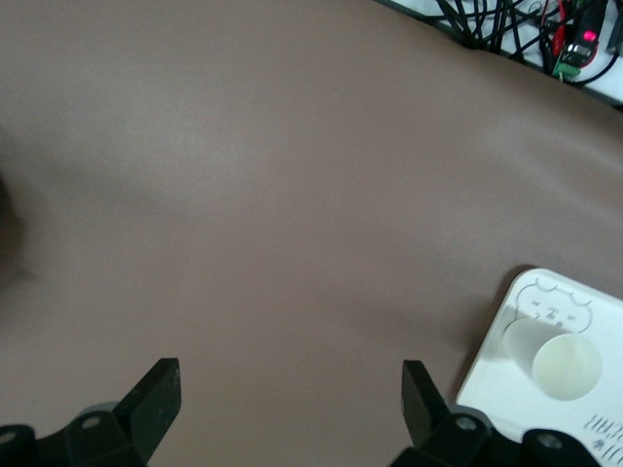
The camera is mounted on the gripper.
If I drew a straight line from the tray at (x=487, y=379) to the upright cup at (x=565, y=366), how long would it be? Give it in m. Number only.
0.108
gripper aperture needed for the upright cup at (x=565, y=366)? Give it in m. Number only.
0.063
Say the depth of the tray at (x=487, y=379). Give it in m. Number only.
0.478
